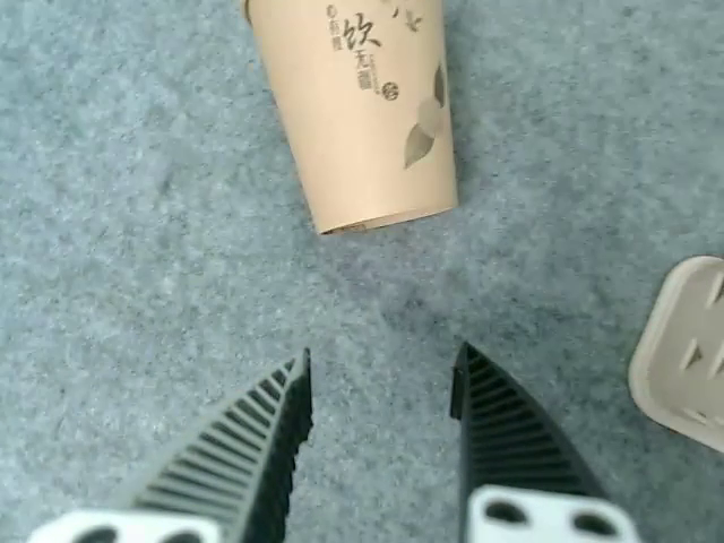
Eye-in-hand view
Quick one: depth of the spot at (261, 446)?
Answer: Approx. 9.3 centimeters
Which has the larger depth value, the spot at (178, 474) or the spot at (407, 309)?
Answer: The spot at (407, 309)
Tell me the distance from the viewpoint to the spot at (77, 187).
Answer: Approx. 20.3 centimeters
What's the distance from my viewpoint to the spot at (130, 132)?
Answer: Approx. 20.3 centimeters
The spot at (681, 474) — depth?
Answer: Approx. 21.3 centimeters
Work out how far the spot at (427, 510) is from the camera's viewpoint.
Answer: Approx. 20.9 centimeters
